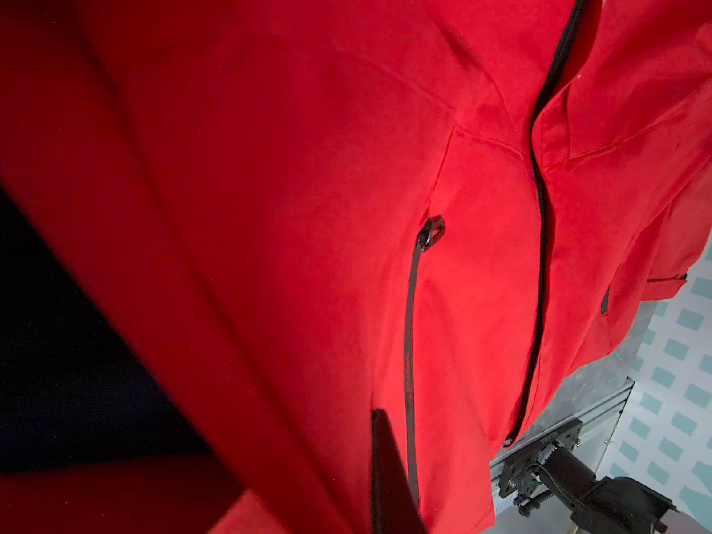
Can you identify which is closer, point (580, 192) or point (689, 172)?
point (580, 192)

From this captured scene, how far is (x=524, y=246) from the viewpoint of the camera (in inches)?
7.85

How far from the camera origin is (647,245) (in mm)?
334

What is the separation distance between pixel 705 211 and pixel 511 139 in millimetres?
417

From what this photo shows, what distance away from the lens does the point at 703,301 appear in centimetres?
52.5

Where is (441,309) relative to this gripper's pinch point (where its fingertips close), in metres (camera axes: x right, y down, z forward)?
(0.045, -0.026, 0.068)

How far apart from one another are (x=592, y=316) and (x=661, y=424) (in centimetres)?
55.4

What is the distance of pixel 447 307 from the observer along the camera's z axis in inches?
6.65

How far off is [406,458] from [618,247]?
260 mm

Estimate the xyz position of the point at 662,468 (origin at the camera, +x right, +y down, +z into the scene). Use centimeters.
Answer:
(61.8, 38.1, 59.5)

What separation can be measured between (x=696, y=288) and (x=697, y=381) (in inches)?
6.33

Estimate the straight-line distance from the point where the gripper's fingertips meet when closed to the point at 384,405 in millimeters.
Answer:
59

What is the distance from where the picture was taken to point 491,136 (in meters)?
0.149

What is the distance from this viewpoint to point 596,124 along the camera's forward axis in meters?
0.201

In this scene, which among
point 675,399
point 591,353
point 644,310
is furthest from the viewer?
point 675,399

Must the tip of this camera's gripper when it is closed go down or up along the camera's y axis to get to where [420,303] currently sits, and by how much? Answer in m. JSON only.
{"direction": "up", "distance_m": 0.031}

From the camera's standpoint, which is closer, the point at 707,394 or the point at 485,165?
the point at 485,165

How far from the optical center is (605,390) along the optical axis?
55.6cm

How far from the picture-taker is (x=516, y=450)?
444 mm

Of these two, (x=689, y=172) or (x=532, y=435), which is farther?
(x=532, y=435)

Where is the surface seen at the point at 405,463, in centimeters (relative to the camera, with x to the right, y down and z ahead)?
(3.0, 10.8, 17.8)

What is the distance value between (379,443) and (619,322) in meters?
0.444

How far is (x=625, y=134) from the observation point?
21.6 centimetres

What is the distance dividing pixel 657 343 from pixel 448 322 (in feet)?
2.292

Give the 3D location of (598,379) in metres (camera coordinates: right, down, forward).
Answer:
(0.429, 0.185, 0.520)

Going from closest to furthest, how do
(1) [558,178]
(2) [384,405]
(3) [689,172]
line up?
(2) [384,405]
(1) [558,178]
(3) [689,172]
